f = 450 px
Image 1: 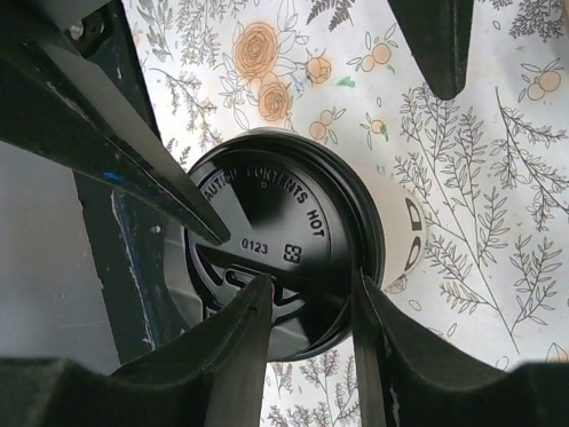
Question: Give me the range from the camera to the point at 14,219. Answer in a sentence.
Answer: I'd say 54.1 cm.

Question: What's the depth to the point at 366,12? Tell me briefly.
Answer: 27.2 cm.

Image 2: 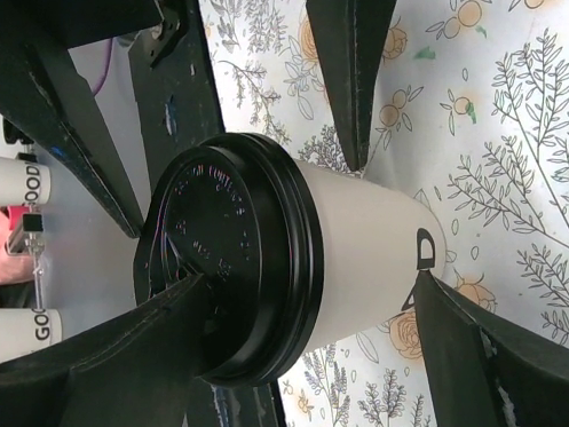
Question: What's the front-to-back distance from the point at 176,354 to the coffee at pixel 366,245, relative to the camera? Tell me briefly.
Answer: by 4.2 cm

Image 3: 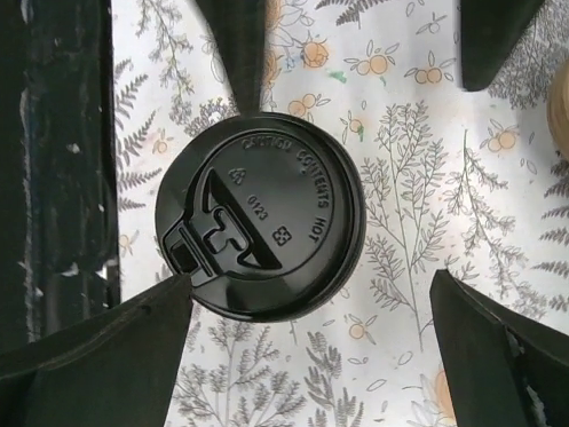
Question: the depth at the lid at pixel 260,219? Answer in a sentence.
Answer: The lid at pixel 260,219 sits about 17.9 cm away.

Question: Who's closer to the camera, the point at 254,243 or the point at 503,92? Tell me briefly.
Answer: Looks like the point at 254,243.

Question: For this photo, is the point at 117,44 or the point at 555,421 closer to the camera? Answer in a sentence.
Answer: It looks like the point at 555,421 is nearer.

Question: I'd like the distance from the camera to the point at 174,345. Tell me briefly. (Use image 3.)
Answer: About 13.4 cm from the camera.

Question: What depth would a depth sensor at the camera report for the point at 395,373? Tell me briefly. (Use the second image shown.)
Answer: 23.1 cm from the camera.

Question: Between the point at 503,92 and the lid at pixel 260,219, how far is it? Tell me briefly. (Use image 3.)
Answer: Close to 18.7 cm.

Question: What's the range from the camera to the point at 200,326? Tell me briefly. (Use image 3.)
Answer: Roughly 31.0 cm from the viewpoint.

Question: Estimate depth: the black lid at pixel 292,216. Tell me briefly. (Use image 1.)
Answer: Maybe 15.8 cm.

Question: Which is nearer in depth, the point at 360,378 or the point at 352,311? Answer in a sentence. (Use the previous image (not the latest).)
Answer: That's the point at 352,311.

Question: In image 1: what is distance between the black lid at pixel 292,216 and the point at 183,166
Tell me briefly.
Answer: Best guess: 22.9 cm.

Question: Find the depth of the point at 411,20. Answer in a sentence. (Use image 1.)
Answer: The camera is 13.6 cm from the point at 411,20.

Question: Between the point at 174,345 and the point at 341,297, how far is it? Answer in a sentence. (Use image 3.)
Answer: I get 16.7 cm.

